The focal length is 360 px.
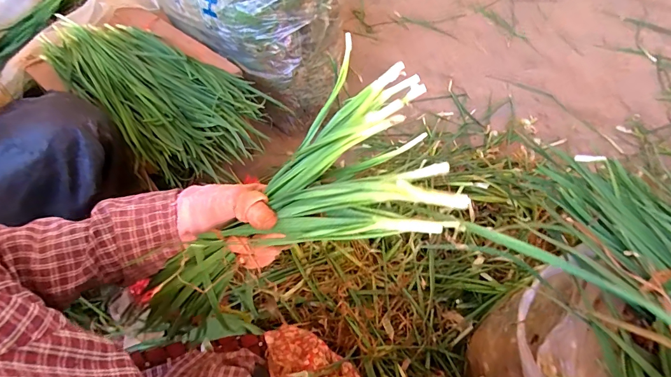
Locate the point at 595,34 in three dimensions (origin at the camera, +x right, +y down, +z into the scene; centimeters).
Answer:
(99.1, -58.8, 135.9)

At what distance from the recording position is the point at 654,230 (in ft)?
1.24

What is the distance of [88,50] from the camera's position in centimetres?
77.5

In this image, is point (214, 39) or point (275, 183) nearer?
point (275, 183)

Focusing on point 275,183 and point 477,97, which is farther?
point 477,97

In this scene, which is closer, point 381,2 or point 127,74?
point 127,74

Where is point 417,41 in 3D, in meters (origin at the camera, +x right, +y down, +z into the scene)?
(0.315, -0.560, 1.361)

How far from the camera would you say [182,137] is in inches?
26.79

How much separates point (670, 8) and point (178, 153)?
6.339 feet

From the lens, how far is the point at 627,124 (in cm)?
109.7

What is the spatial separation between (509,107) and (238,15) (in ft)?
2.79

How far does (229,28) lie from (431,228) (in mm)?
742

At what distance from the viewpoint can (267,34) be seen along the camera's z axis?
814 millimetres

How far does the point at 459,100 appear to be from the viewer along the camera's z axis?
3.814 ft

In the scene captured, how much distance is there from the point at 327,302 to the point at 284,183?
38.8cm

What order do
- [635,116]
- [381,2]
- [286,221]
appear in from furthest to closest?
[381,2], [635,116], [286,221]

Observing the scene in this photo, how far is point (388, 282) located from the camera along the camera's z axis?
689mm

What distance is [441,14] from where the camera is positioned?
1468 millimetres

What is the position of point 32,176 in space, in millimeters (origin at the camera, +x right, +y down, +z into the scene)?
(-409, -17, 480)

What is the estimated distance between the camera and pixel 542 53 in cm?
132.6

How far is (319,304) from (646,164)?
100.8 centimetres

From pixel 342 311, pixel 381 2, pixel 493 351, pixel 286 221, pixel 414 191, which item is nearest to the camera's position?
pixel 414 191

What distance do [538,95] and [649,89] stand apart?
35.9cm
